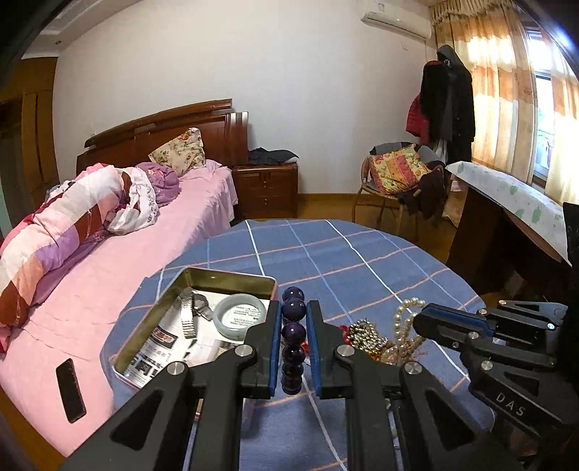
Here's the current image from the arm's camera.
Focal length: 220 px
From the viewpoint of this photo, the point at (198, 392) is 0.06 metres away.
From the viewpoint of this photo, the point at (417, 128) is 1.56 metres away.
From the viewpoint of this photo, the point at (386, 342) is 0.24 metres away.
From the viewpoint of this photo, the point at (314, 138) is 1.94 metres away.
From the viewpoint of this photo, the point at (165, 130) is 1.53 metres away.
